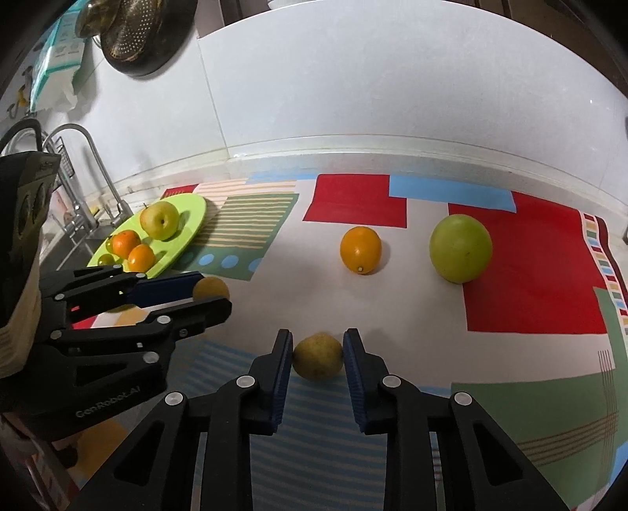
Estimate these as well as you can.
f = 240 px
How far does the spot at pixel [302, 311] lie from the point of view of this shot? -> It's 169 mm away.
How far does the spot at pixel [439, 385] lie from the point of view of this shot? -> It's 118 mm away.
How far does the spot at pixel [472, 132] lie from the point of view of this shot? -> It's 207 mm away.
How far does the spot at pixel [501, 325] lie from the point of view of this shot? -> It's 133 mm away.
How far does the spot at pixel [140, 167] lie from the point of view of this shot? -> It's 374 mm away.
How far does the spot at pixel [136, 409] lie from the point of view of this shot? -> It's 121 mm away.
